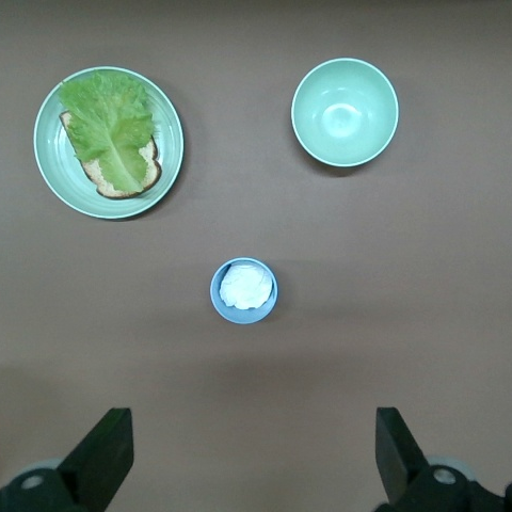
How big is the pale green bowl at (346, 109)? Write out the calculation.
True size ≈ 13.3 cm
Opposite edges: (345, 58), (345, 165)
Size in the image = 165 − 58 = 107 px
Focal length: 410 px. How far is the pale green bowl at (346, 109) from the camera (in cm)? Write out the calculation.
Distance = focal length × true size ÷ size in the image = 410 × 13.3 ÷ 107 = 51.0 cm
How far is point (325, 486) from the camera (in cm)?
61.1
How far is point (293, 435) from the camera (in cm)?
60.5
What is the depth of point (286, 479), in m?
0.610
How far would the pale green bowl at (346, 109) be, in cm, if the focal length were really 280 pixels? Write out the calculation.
Distance = focal length × true size ÷ size in the image = 280 × 13.3 ÷ 107 = 34.8 cm
